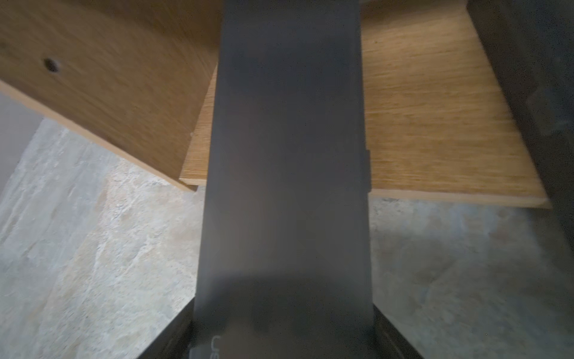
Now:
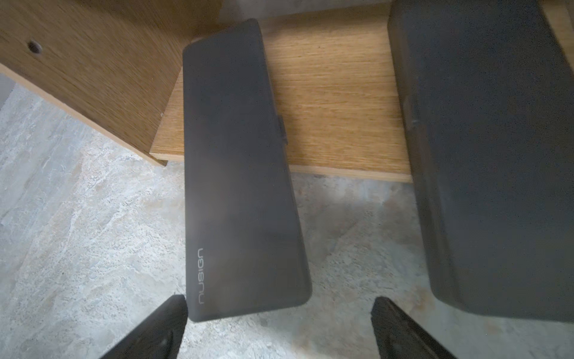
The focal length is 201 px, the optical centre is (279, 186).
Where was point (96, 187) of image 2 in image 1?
[121, 216]
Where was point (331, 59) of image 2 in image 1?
[393, 55]
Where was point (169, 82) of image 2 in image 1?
[198, 97]
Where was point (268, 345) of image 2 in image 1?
out of view
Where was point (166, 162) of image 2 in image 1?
[196, 187]
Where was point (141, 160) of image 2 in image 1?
[168, 185]
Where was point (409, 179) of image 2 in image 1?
[542, 204]
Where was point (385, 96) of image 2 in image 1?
[481, 92]
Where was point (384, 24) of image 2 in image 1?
[461, 6]
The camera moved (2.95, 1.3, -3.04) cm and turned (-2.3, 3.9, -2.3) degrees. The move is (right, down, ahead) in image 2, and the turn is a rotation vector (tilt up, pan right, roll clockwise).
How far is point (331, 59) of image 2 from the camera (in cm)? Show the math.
In image 1: (393, 55)
Lens distortion: small, but non-square pixels can throw off triangulation
Depth by eye ≈ 17.3 cm
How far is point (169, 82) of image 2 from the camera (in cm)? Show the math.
In image 1: (198, 97)
Lens distortion: small, but non-square pixels can throw off triangulation
Depth by eye ≈ 20.4 cm
